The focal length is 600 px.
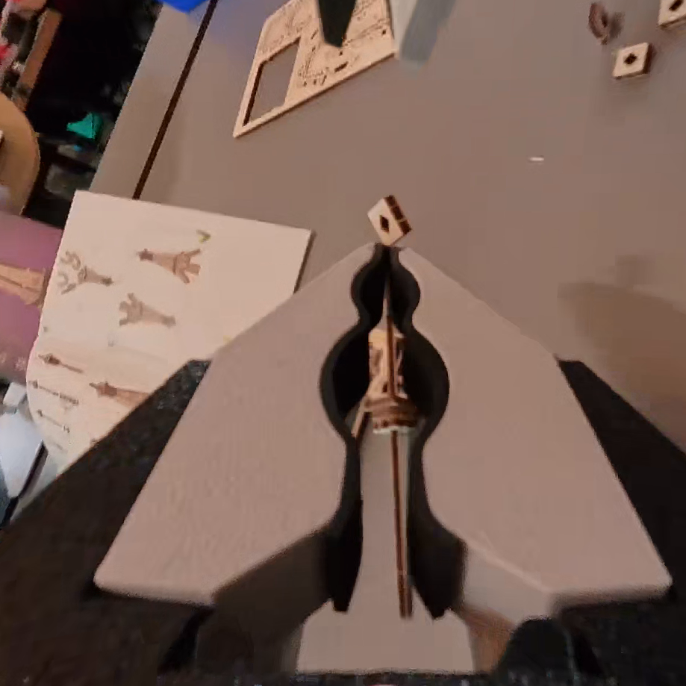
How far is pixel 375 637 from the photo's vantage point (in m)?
0.19

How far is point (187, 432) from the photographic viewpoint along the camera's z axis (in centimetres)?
8.6

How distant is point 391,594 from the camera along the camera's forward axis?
0.19 m

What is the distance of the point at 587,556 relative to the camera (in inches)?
2.64

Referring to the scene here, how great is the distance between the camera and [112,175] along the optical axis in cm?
59.2

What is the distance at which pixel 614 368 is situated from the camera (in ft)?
0.50

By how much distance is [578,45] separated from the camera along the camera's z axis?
18.9 centimetres

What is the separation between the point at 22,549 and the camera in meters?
0.07

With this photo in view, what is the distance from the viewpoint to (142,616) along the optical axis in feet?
0.21
